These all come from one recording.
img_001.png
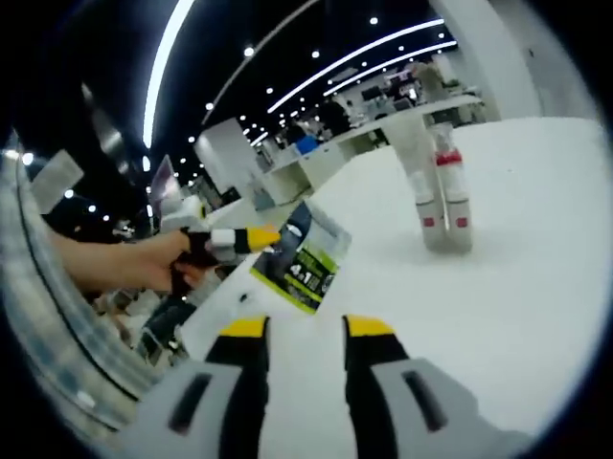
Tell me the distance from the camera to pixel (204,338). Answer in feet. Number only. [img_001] 1.1
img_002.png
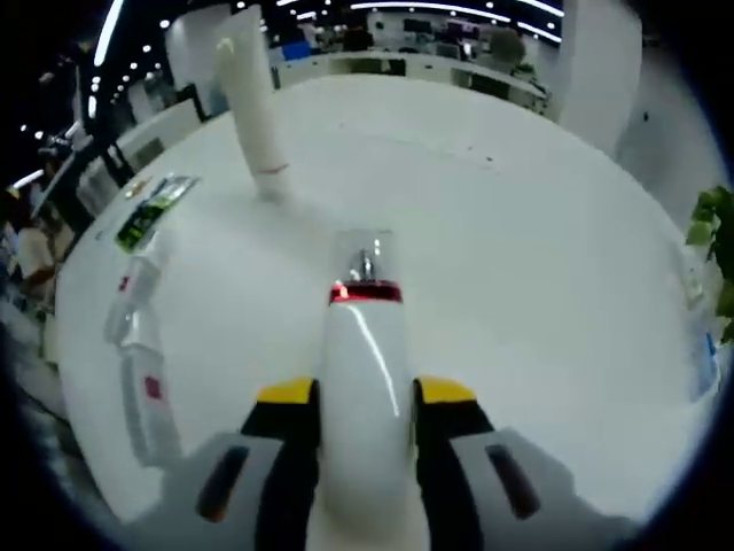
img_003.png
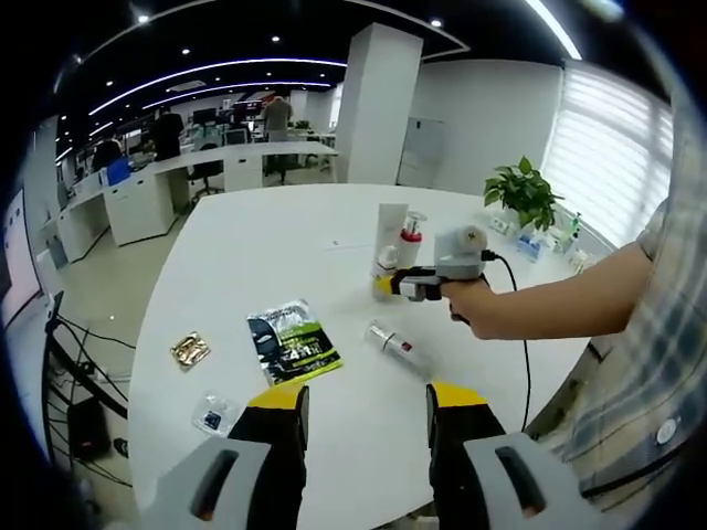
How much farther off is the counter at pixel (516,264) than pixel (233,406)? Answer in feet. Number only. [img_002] 0.2
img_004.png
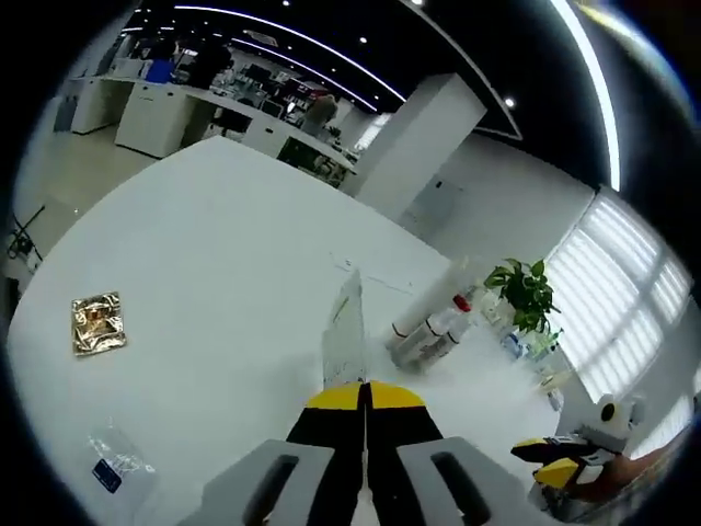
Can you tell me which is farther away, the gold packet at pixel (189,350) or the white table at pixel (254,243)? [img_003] white table
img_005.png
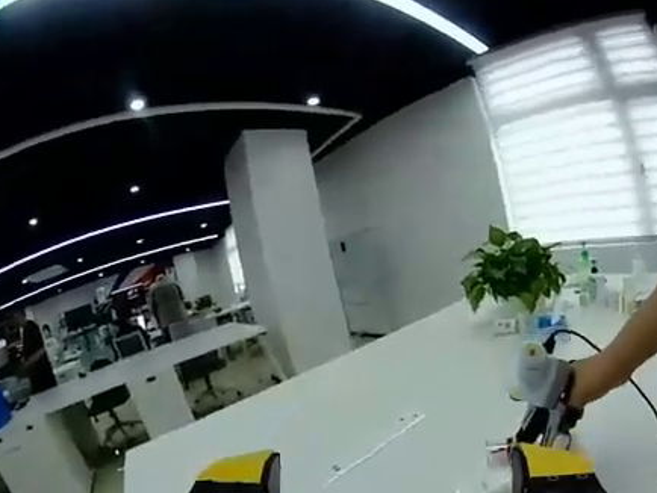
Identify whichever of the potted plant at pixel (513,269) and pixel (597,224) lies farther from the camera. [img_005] pixel (597,224)
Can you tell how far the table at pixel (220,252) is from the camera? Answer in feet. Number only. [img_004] 0.9
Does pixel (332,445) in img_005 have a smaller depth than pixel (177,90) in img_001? Yes
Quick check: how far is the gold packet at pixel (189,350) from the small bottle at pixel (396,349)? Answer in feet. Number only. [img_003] 1.1
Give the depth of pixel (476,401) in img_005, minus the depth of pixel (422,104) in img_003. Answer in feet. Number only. -7.1
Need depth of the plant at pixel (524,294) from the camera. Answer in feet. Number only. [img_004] 2.6
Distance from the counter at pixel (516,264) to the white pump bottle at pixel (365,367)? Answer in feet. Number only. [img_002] 0.5
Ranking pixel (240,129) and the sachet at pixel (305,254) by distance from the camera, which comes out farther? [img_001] pixel (240,129)
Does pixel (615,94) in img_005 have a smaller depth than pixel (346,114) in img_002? No
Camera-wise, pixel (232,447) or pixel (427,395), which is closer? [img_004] pixel (232,447)
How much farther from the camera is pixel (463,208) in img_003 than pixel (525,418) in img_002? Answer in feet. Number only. 3.3
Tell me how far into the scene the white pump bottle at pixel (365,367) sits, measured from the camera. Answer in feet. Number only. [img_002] 0.3
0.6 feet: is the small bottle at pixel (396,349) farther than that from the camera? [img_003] Yes
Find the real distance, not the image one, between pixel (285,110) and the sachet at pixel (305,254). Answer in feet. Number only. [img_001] 19.8
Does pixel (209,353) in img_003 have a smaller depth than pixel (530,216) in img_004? Yes
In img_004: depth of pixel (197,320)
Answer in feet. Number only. 0.6
